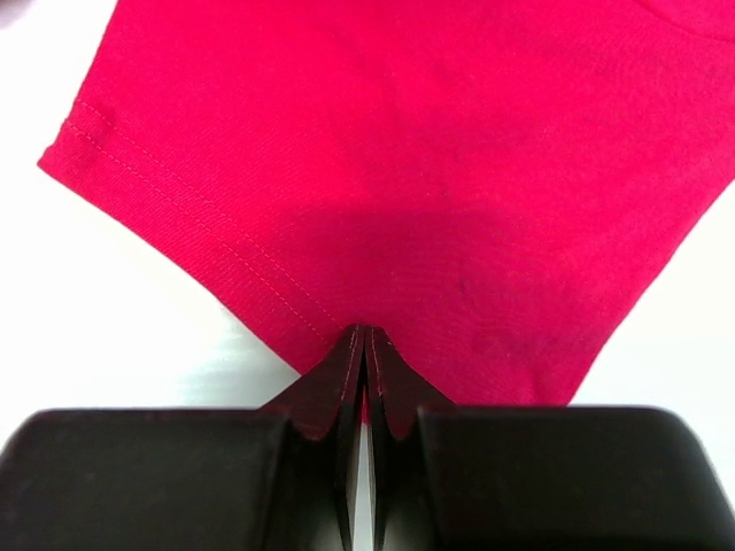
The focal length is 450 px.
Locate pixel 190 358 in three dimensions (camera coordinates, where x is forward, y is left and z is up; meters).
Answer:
(0.141, 0.054, -0.027)

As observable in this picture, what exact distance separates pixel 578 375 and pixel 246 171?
131 millimetres

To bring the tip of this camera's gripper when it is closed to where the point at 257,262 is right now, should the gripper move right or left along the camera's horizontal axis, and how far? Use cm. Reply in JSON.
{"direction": "left", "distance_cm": 3.2}

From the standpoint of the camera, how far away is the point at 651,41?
147 millimetres

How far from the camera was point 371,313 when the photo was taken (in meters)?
0.144

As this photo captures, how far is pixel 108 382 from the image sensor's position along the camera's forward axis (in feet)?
0.455

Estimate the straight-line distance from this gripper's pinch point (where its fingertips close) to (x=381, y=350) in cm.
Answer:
3.3

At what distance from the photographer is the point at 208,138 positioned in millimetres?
137

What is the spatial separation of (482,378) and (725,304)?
10.1 cm

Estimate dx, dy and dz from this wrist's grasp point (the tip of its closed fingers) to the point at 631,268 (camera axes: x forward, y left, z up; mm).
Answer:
(5, -92, 23)

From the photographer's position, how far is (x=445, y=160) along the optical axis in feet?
0.467

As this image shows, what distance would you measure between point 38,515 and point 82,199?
12.2cm

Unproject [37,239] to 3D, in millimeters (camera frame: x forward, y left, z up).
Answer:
(128, 94, 10)

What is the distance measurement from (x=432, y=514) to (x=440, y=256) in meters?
0.119

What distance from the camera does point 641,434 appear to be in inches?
1.27

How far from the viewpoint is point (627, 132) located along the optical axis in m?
0.149

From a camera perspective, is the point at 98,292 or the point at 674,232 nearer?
the point at 98,292

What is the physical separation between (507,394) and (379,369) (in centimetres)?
6.9

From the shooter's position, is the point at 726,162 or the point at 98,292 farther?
the point at 726,162

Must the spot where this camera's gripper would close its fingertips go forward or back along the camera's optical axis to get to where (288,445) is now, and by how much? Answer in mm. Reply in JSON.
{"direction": "back", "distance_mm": 112}

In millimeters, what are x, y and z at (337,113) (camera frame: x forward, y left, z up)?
(139, 8, 49)

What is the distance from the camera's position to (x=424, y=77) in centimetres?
14.0

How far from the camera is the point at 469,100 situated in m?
0.142

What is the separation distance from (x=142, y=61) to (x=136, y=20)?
1.1cm
